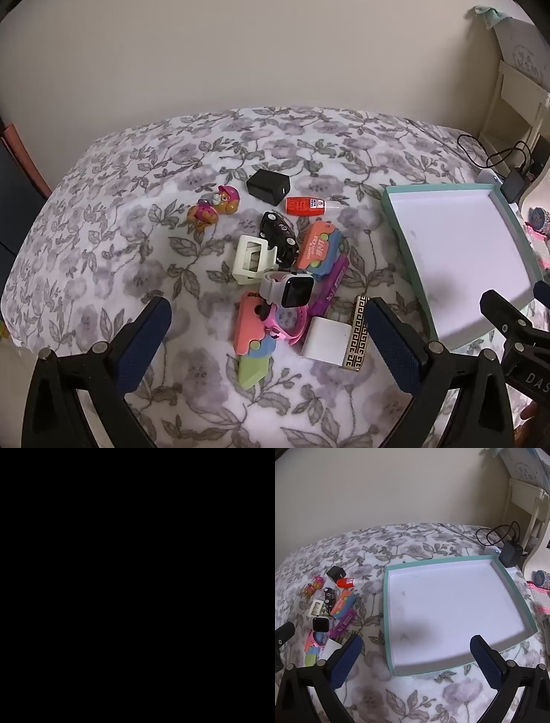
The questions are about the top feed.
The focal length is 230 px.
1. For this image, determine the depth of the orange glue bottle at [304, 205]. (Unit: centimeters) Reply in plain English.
Estimated at 30.3 centimeters.
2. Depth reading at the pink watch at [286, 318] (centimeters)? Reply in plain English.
Estimated at 23.3 centimeters.
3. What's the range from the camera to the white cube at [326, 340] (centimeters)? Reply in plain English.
19.2 centimeters, roughly.
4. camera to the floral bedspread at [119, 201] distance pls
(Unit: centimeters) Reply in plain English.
37.9 centimeters or so.
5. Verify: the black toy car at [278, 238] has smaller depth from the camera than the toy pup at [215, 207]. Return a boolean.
true
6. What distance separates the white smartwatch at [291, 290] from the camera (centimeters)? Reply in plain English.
Roughly 20.5 centimeters from the viewpoint.
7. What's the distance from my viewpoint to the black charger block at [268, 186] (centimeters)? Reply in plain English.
Roughly 31.5 centimeters from the viewpoint.
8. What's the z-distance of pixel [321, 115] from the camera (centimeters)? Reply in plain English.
Close to 48.7 centimeters.
